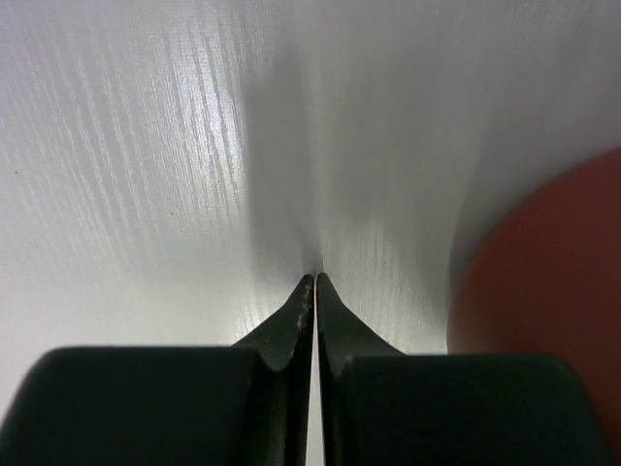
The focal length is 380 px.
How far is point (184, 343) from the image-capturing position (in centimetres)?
16.2

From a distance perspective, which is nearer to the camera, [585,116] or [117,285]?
[585,116]

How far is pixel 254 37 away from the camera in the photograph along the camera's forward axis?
0.332ft

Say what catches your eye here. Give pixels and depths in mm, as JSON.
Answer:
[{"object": "red lunch box", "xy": [553, 282], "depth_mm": 112}]

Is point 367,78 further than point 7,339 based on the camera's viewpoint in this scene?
No

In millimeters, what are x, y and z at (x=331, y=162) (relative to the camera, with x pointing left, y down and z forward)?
(-5, -23, 122)

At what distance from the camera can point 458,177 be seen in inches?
5.00

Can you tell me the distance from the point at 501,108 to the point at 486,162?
0.058 feet

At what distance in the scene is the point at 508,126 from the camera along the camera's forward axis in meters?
0.118

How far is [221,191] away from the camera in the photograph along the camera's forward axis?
0.410ft

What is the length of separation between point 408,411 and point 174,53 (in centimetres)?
10.6

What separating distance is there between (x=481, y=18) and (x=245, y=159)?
77mm

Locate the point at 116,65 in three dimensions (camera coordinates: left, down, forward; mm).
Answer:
(54, -46, 103)

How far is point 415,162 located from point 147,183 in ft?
0.286

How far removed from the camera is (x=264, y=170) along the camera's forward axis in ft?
0.400

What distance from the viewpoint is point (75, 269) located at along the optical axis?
138 millimetres

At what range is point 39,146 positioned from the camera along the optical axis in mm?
113
